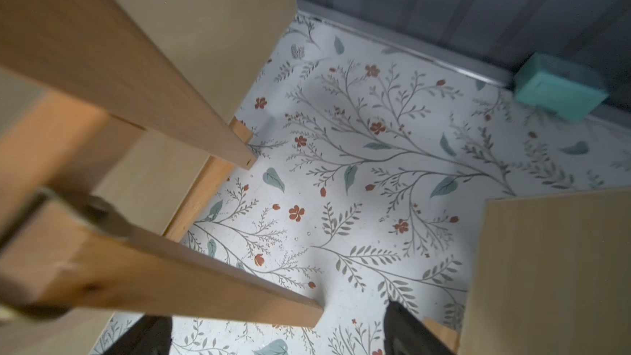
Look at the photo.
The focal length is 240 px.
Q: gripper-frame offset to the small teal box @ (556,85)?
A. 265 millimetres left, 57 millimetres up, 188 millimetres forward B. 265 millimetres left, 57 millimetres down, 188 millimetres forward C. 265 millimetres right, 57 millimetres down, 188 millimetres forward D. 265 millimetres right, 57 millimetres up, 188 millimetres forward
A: D
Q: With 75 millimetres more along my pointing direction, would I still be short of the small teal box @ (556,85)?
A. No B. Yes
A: B
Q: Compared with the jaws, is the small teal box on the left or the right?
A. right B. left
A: A
